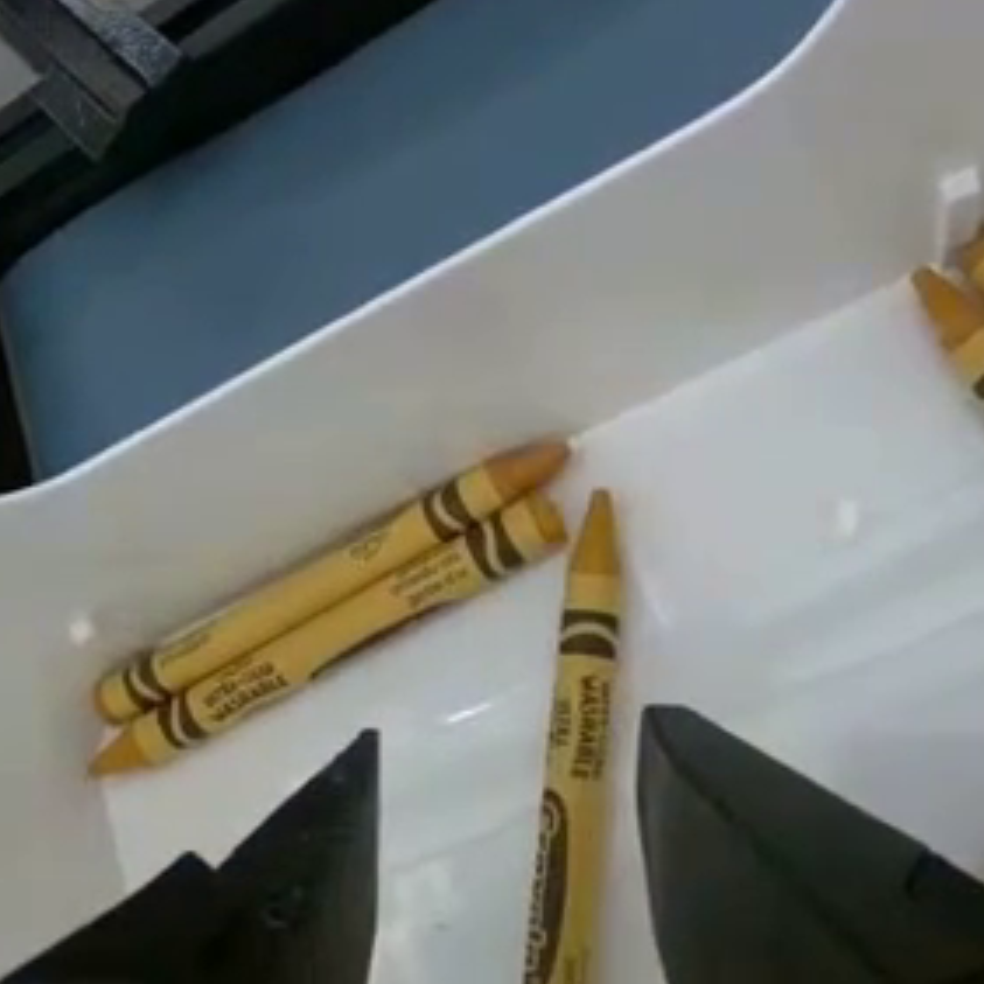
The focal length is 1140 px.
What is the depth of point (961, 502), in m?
0.155
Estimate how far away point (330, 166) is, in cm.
21.5
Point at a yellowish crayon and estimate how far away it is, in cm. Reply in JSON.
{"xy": [520, 534], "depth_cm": 17.2}
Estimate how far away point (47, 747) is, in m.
0.190
